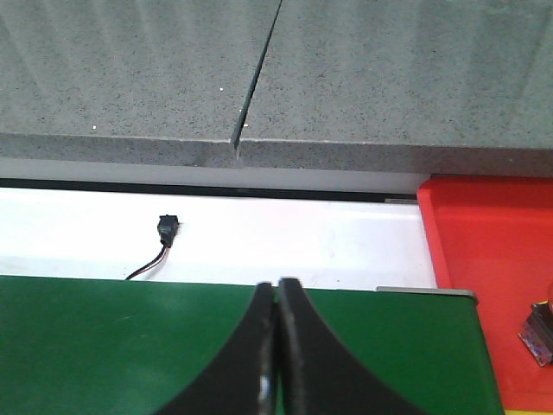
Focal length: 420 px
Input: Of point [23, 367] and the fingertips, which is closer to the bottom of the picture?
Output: Point [23, 367]
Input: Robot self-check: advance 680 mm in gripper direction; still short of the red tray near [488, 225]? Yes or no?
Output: No
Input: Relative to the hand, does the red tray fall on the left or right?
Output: Right
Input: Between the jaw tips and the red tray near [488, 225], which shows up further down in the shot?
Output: The jaw tips
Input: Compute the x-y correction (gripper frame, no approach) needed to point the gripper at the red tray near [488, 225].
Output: Right 237 mm, down 129 mm
